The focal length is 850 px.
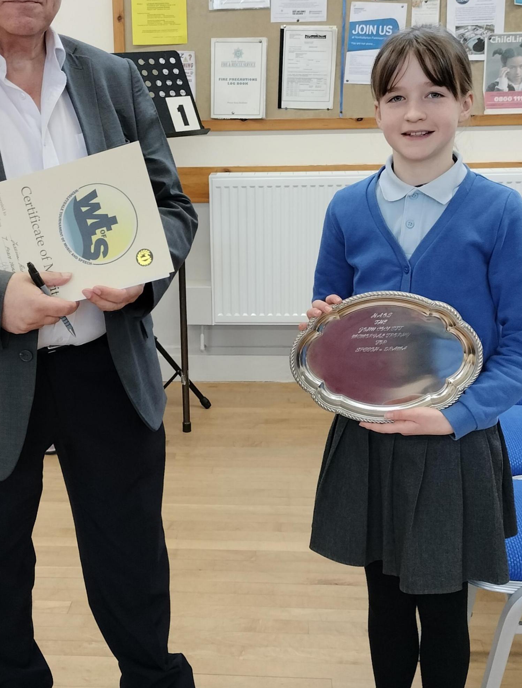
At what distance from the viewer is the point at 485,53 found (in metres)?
3.57

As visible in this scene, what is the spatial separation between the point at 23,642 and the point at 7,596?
124mm

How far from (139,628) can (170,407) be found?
2089 mm

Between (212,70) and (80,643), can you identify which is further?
(212,70)

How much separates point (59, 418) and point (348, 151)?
2.56 metres

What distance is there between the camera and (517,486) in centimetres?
170

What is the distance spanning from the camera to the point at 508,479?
1.40 meters

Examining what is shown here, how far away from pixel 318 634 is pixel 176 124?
200cm

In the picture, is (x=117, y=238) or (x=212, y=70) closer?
(x=117, y=238)

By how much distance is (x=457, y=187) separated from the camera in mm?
1300

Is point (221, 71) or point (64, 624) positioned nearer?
point (64, 624)

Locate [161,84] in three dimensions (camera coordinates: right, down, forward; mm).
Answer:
(-380, -985, 3243)

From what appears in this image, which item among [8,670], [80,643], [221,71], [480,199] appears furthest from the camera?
[221,71]

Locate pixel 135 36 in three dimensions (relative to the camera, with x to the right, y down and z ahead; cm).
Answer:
(-53, -130, 359)

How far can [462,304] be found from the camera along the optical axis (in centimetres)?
131

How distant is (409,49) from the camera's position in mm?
1241

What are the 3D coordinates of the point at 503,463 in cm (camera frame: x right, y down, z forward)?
(39, 19, 139)

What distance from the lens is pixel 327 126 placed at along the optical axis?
12.0ft

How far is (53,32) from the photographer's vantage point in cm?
139

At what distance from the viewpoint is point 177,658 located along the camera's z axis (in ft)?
5.43

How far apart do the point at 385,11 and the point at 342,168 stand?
644 mm

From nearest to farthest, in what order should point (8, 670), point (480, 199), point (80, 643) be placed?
1. point (480, 199)
2. point (8, 670)
3. point (80, 643)

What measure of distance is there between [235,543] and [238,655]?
0.54 meters
